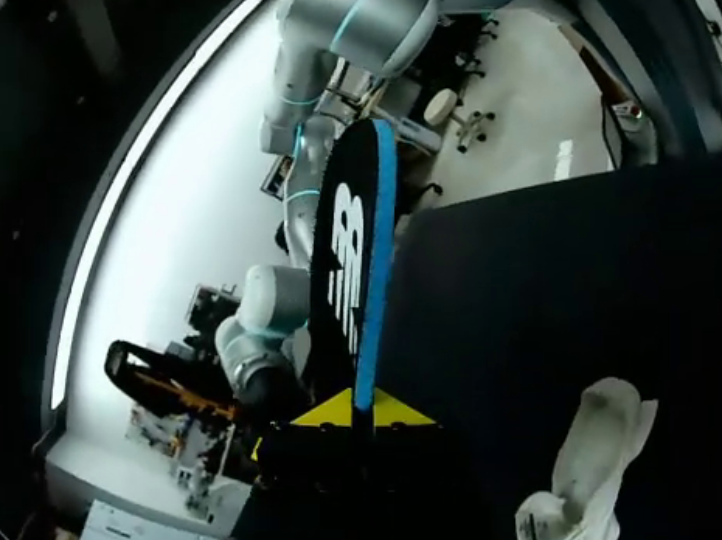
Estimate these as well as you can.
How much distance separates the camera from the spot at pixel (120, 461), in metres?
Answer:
2.312
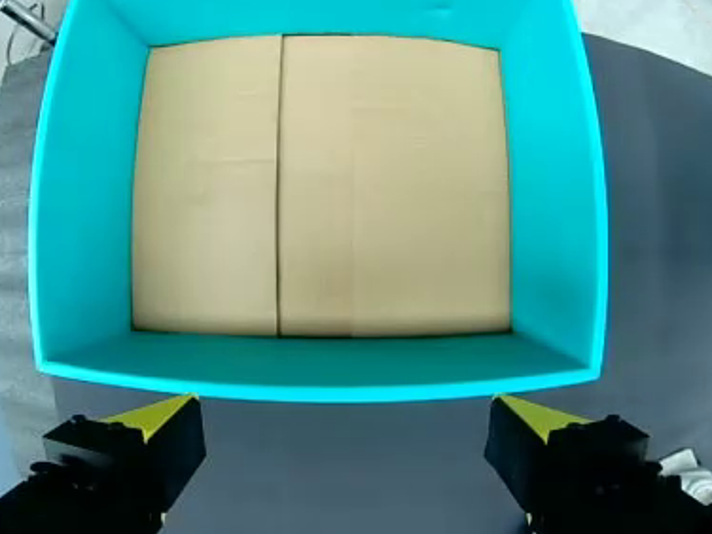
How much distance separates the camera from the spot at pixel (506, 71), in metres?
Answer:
0.331
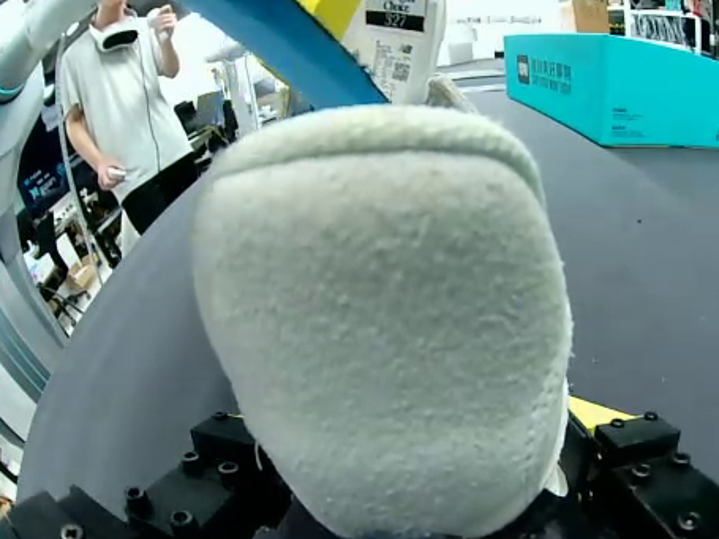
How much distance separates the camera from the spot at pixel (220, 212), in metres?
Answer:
0.049
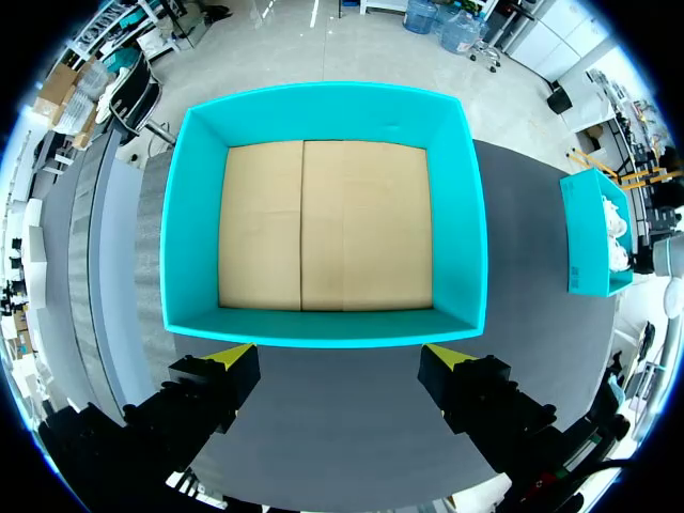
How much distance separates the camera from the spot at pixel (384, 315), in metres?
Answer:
0.313
